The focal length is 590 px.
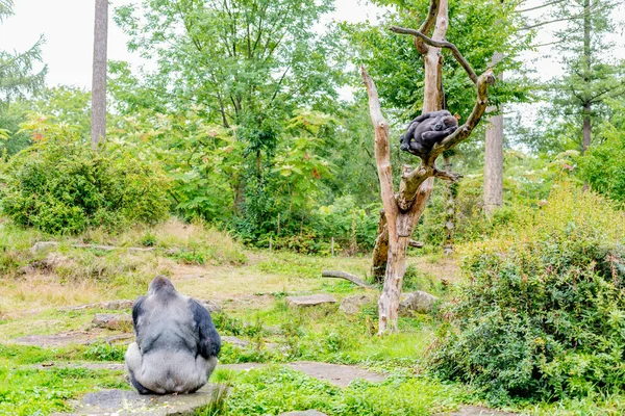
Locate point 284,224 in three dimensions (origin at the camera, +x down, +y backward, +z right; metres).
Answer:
(0.58, -21.28, -1.00)

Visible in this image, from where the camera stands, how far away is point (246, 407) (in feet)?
16.9

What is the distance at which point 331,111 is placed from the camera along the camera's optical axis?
24453 mm

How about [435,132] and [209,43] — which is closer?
[435,132]

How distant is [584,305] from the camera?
5.60 meters

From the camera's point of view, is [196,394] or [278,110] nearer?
[196,394]

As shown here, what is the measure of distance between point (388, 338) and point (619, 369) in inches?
152

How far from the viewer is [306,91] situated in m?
24.1

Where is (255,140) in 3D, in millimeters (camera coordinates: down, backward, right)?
(-2407, -21109, -2034)

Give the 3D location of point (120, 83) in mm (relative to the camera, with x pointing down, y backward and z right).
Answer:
(-5193, -24578, -8018)

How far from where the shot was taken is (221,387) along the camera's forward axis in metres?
5.14

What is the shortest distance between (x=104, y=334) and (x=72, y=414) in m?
4.46

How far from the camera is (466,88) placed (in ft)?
44.5

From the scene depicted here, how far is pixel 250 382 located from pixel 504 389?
2487 millimetres

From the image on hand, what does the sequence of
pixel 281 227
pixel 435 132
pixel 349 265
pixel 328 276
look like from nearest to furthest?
1. pixel 435 132
2. pixel 328 276
3. pixel 349 265
4. pixel 281 227

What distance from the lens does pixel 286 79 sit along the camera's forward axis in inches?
950

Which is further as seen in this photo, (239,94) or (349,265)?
(239,94)

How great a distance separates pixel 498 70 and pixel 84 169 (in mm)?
11296

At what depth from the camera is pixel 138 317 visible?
5.08m

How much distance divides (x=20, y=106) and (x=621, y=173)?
135ft

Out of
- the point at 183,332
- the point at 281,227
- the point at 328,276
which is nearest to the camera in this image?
the point at 183,332

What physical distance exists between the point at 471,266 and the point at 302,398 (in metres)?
2.45

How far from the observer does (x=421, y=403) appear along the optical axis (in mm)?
5016
